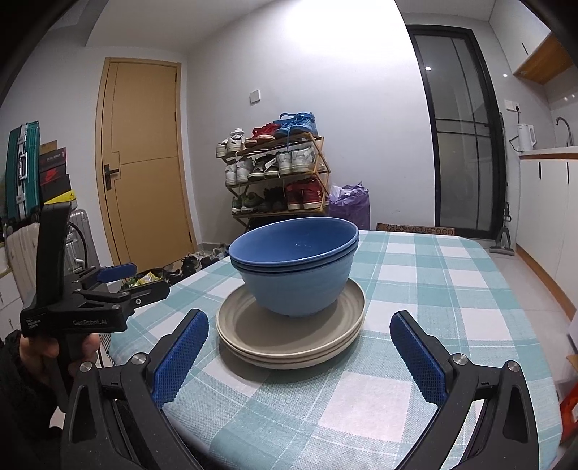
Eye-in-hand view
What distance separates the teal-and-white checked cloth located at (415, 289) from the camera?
Around 34.8cm.
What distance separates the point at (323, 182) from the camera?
Around 137.8cm.
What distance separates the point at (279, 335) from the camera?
Around 26.0cm.
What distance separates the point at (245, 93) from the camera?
Around 143.6cm.
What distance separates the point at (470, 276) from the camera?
Around 34.8cm.
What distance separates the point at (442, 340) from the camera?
Around 22.2cm.
